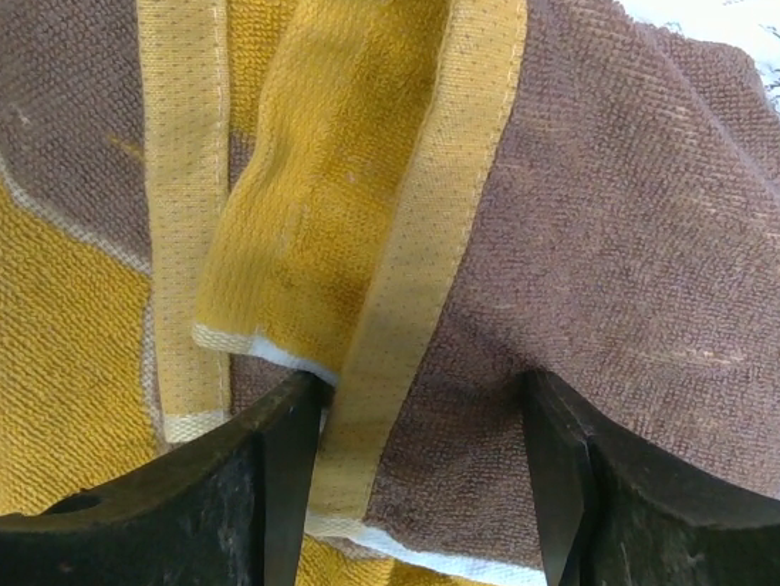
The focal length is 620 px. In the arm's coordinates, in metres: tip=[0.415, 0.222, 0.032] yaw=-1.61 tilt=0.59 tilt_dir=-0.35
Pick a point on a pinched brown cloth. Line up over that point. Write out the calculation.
Pinched brown cloth: at (390, 175)
Going straight down, the gripper lands at: (422, 383)
Offset right in the image ≈ -0.006 m
Offset up in the image ≈ 0.050 m
Image right, in the arm's axes = (cos(yaw), sin(yaw)) = (cos(-1.61), sin(-1.61)) = (-0.039, -0.999)
Image up, in the arm's axes = (-sin(yaw), cos(yaw)) = (0.999, -0.039)
Move = offset right × image right + offset up × image up = -0.006 × (-0.039, -0.999) + 0.050 × (0.999, -0.039) = (0.050, 0.004) m
Goal = tip + move = (0.415, 0.222) + (0.050, 0.004) = (0.465, 0.226) m
Length of the move = √(0.050² + 0.004²) = 0.050 m
Lined up to begin with (within 0.02 m)? 0.050 ≥ 0.02, so no
